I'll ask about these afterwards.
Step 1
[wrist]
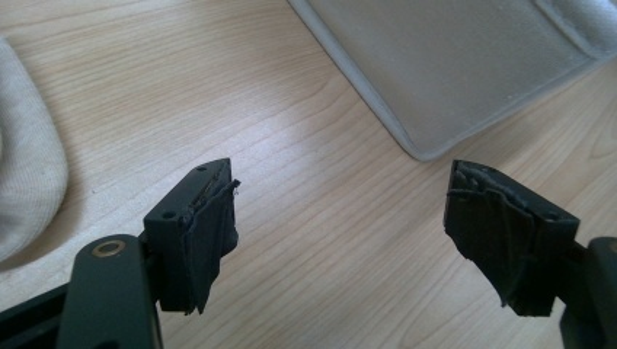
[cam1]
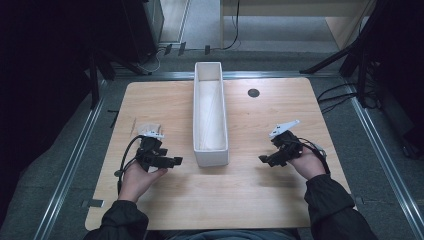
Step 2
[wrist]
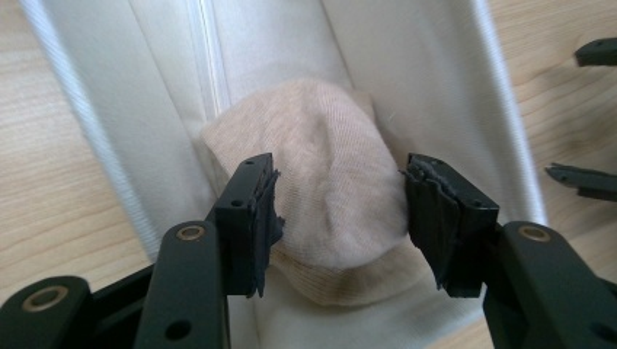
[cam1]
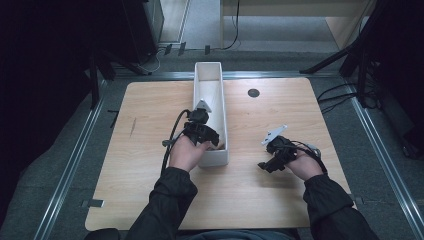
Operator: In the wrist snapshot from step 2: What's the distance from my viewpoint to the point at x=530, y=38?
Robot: The depth of the point at x=530, y=38 is 21.8 cm.
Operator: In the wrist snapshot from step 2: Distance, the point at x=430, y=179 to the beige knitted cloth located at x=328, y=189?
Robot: As the crow flies, the point at x=430, y=179 to the beige knitted cloth located at x=328, y=189 is 3.1 cm.
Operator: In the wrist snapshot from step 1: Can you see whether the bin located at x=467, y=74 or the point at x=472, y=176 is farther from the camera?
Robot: Of the bin located at x=467, y=74 and the point at x=472, y=176, the more distant from the viewpoint is the bin located at x=467, y=74.
